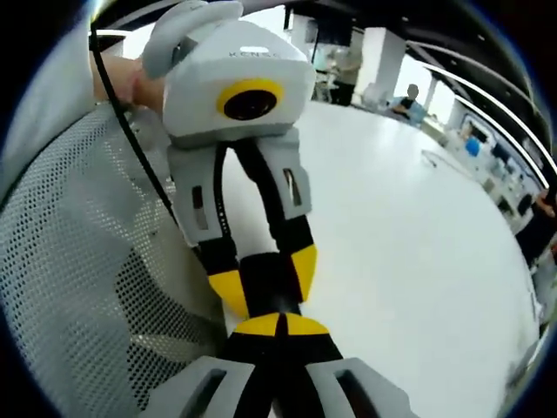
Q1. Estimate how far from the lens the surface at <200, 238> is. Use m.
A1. 0.100 m

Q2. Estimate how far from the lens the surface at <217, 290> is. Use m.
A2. 0.107 m

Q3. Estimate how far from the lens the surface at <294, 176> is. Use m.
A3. 0.117 m

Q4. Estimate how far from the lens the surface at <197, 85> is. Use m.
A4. 0.047 m

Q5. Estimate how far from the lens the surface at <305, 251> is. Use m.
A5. 0.124 m

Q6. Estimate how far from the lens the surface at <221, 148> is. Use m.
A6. 0.102 m

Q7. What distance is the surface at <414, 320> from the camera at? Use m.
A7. 0.132 m

